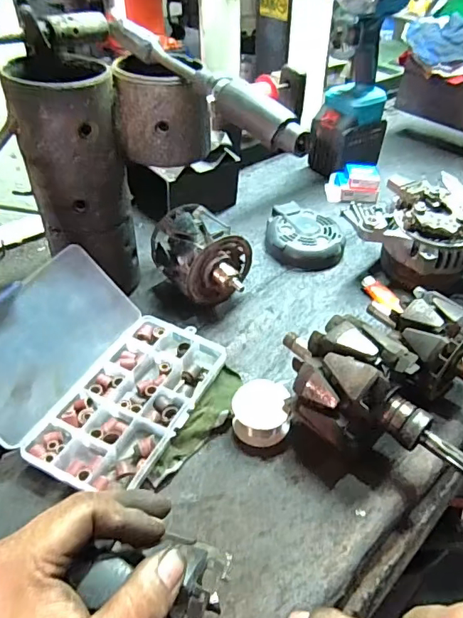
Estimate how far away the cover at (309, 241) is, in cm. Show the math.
Edges: (264, 237), (345, 237)
Real size ≈ 10.8 cm
Apparent size = 345 - 264 = 81 px
Focal length ≈ 480 px
Distance = focal length × real size / apparent size = 480 × 10.8 / 81 = 64.0 cm
